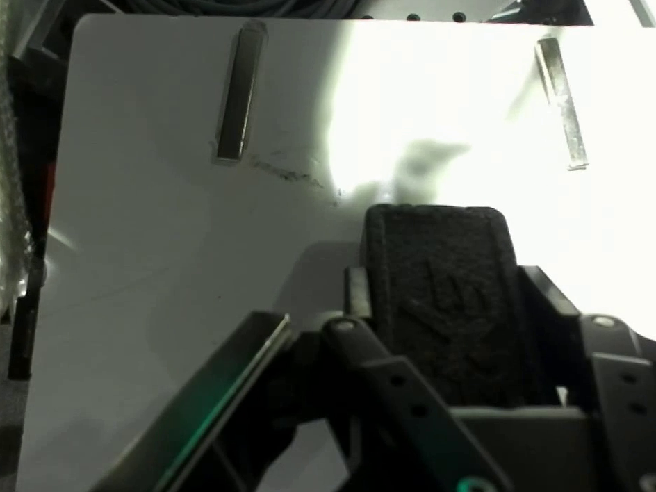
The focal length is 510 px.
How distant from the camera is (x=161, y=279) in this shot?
0.670 ft

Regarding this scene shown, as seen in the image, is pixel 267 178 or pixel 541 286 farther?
pixel 267 178

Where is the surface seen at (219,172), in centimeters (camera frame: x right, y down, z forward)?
(-4.4, -3.0, 21.2)

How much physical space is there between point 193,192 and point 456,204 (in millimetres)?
107

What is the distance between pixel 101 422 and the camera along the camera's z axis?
19.4cm

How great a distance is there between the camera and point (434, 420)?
83 mm

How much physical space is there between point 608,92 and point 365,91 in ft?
0.34

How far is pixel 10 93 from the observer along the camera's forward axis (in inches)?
9.45

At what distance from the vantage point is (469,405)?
0.429ft

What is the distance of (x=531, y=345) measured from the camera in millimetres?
139

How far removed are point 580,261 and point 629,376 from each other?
111mm

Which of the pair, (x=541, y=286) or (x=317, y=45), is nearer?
(x=541, y=286)

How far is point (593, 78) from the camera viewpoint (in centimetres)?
21.2

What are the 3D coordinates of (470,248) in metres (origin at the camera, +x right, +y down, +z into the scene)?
(0.045, 0.001, 0.158)

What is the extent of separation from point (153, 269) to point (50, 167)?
3.75 inches

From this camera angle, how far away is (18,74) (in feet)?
0.80

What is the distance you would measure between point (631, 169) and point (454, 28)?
0.10 metres

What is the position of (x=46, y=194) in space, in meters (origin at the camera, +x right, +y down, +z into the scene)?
(-0.134, -0.025, 0.252)

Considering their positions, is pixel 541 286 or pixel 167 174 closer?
pixel 541 286

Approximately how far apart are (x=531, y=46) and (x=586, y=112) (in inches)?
1.47

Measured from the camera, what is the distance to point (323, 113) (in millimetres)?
215
